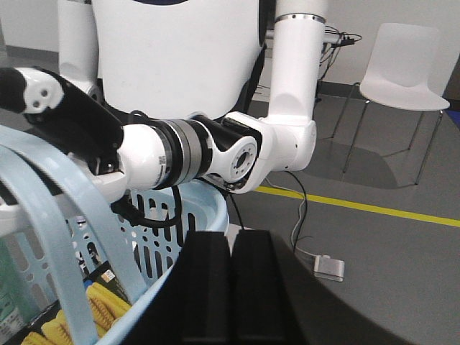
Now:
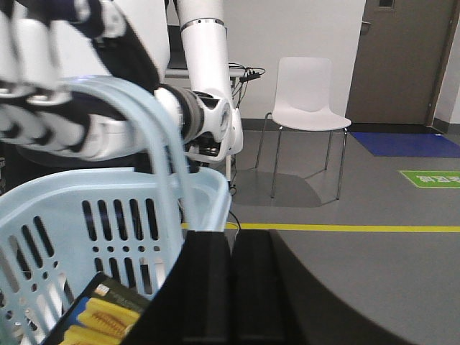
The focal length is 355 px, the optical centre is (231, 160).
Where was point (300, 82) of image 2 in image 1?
[399, 53]
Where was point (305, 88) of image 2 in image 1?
[404, 60]
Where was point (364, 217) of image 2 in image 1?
[441, 209]
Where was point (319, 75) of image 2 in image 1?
[423, 47]
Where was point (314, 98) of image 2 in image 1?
[412, 72]
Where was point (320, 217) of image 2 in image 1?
[392, 201]
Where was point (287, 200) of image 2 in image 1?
[359, 178]
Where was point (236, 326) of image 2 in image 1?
on the gripper
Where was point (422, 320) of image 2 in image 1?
out of view
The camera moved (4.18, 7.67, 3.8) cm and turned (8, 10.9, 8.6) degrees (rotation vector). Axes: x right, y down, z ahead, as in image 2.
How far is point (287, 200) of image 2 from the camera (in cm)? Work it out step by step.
Same point in image 1: (359, 178)
Lens distortion: small
With the camera's turn undone = (359, 178) rotated by (-8, -10.9, -8.6) degrees = (293, 212)
Shift in y = 212 − 200 = 12 px
Pixels from centre = 212 − 160 = 52 px
Depth = (focal length × move down − pixels from centre × move ahead) / shift = (355 × 7.67 − 52 × 3.8) / 12 = (2722.85 − 197.6) / 12 = 2525.25 / 12 = 210.4 cm
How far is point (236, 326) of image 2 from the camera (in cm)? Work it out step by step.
Same point in image 1: it moves with the camera, so can't triangulate
Estimated depth ≈ 7.5 cm
